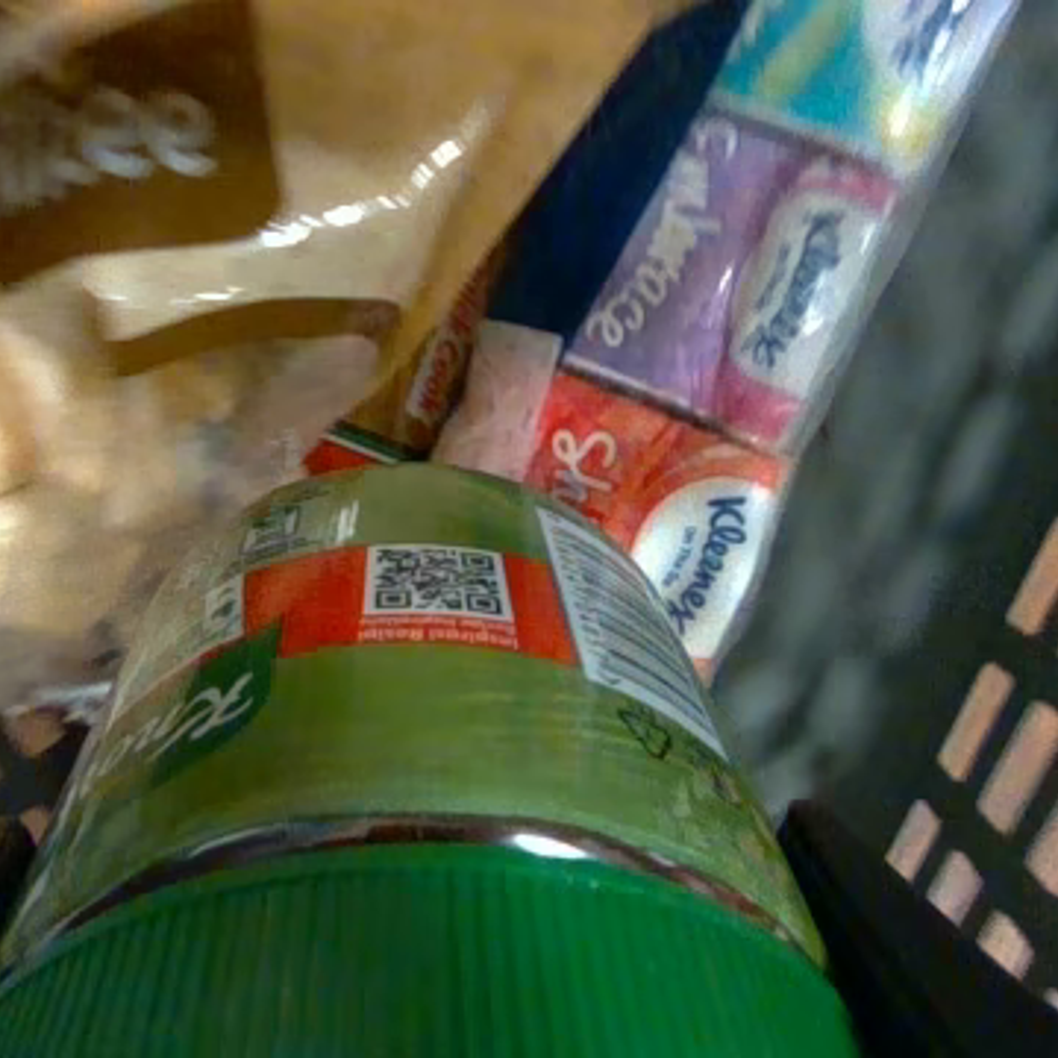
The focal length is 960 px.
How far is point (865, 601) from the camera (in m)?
0.238
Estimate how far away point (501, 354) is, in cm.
19.1
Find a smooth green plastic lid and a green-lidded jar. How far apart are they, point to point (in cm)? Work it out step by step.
Smooth green plastic lid: pixel (383, 950), depth: about 5.6 cm
Green-lidded jar: pixel (409, 850), depth: about 6.0 cm
Offset across the image: about 0.5 cm
Depth offset = 6.0 - 5.6 = 0.4 cm
Total distance = sqrt(offset across the image^2 + depth offset^2) = sqrt(0.5^2 + 0.4^2) = 0.6 cm
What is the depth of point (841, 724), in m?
0.244
